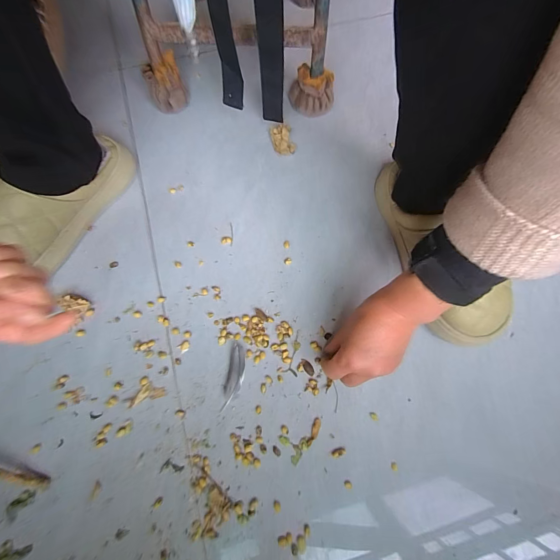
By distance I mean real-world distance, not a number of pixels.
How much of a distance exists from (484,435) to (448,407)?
0.157ft

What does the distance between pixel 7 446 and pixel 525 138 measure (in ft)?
1.791

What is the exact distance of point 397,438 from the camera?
362mm

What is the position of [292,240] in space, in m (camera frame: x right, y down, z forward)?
(0.018, -0.058, 0.441)

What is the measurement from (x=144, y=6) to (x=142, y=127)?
164 millimetres

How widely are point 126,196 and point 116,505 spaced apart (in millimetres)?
401

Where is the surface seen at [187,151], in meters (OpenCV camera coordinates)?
(-0.148, -0.206, 0.490)

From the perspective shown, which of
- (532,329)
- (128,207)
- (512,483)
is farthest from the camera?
(128,207)

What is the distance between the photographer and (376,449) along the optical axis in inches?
14.13

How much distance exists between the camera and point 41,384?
1.238 ft

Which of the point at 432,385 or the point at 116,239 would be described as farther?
the point at 116,239

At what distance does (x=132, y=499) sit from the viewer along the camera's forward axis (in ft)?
1.110

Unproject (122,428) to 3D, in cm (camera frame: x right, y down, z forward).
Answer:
(-18.5, 17.5, 35.9)

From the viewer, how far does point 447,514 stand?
0.341 metres

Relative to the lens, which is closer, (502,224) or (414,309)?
(502,224)

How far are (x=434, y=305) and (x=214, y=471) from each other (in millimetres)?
299

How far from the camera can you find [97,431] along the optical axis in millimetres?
359

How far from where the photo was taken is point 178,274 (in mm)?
423

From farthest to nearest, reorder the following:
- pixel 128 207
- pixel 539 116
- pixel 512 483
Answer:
pixel 128 207, pixel 512 483, pixel 539 116

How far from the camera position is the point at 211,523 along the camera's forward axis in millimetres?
332

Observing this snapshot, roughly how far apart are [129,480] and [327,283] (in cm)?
33.1

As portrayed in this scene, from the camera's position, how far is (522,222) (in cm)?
18.5

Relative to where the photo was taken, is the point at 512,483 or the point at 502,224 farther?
the point at 512,483
